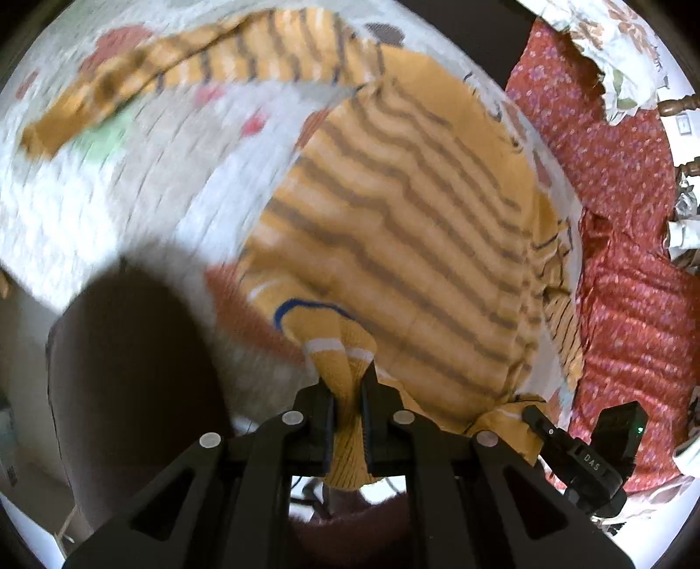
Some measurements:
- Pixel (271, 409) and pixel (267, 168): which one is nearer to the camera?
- pixel (267, 168)
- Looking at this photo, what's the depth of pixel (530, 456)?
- 180 millimetres
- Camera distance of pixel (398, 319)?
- 207 millimetres
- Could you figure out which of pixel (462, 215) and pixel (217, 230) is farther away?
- pixel (462, 215)
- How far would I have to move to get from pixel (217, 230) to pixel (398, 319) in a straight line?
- 151 millimetres
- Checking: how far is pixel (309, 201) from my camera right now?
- 180 millimetres
